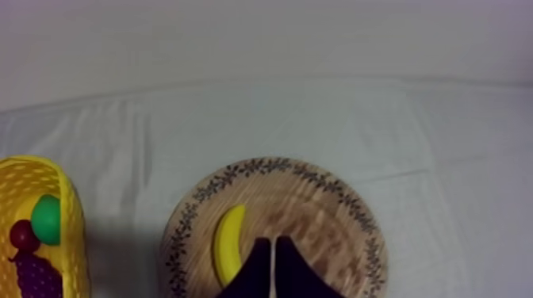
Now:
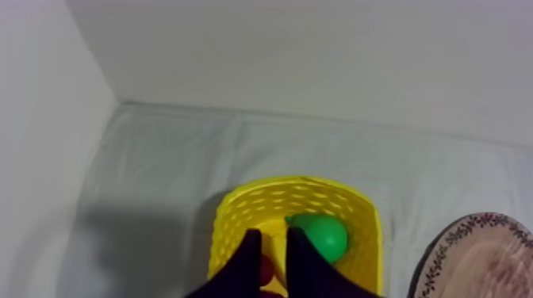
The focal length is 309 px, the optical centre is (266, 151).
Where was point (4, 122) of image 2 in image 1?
out of view
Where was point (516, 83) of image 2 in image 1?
[264, 9]
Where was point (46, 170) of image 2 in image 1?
out of view
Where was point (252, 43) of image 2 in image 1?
out of view
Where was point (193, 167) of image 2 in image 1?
out of view
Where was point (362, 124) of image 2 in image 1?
[110, 93]
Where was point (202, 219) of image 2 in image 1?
out of view
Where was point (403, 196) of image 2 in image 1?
[147, 156]
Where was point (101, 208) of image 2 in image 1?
out of view
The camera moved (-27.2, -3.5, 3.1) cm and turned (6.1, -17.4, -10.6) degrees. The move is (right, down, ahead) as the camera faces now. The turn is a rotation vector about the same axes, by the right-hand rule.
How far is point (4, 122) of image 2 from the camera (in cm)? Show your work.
Match in image 1: out of view, so can't triangulate
Depth by eye ≈ 27.2 cm
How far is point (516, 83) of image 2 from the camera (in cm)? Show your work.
Match in image 1: (264, 9)
Lens distortion: too large to triangulate
Depth by eye ≈ 39.0 cm
